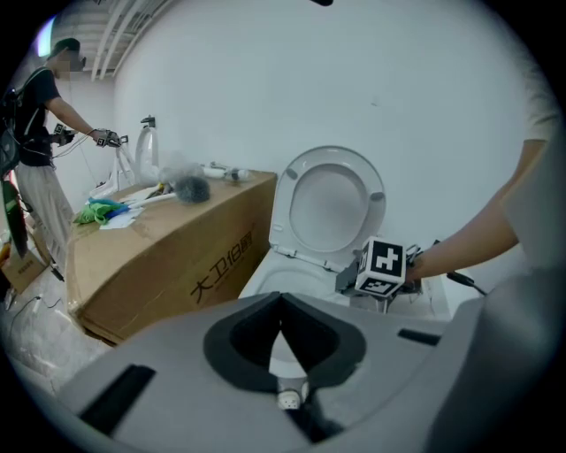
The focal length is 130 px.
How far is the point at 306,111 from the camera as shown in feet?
1.54

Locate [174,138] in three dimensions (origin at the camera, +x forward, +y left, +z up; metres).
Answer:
(0.776, 0.855, 0.700)

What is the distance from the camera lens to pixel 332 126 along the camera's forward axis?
46.6 centimetres

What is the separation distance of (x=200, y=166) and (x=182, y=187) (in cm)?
23.0

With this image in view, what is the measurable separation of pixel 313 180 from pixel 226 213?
286 mm

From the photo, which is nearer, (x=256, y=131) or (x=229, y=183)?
(x=229, y=183)

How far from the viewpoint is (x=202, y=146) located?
0.73 meters

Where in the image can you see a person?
(35, 133)

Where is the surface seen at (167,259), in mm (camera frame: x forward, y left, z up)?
(227, 242, -71)

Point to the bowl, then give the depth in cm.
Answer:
[265, 281], 49.1 cm

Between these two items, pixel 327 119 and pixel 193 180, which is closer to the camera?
pixel 193 180

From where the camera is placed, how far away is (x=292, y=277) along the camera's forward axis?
538mm

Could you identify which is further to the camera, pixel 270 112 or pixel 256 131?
pixel 256 131

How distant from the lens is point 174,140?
0.78m

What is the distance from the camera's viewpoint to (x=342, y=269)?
0.47m

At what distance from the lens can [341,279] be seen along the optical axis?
320 millimetres

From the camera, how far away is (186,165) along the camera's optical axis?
1.408ft

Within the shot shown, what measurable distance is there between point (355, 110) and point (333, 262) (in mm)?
622

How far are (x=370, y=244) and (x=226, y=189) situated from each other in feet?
1.48
